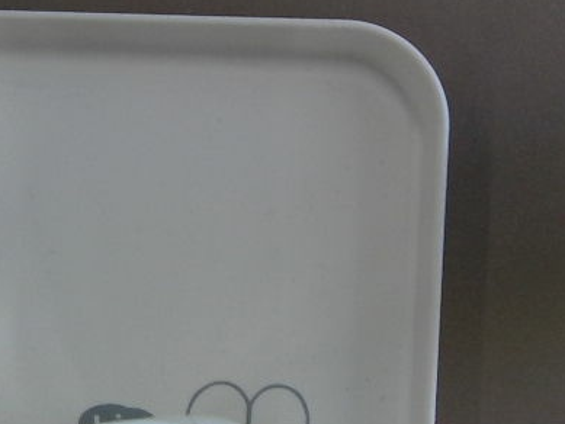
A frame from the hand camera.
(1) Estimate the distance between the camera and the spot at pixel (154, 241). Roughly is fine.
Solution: The camera is 9 inches from the spot at pixel (154, 241).
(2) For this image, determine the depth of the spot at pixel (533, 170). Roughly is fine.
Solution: Estimated at 9 inches.
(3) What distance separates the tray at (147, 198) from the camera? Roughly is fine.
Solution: The tray at (147, 198) sits about 9 inches away.
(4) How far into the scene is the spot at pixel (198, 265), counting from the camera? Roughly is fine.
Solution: Its depth is about 9 inches.
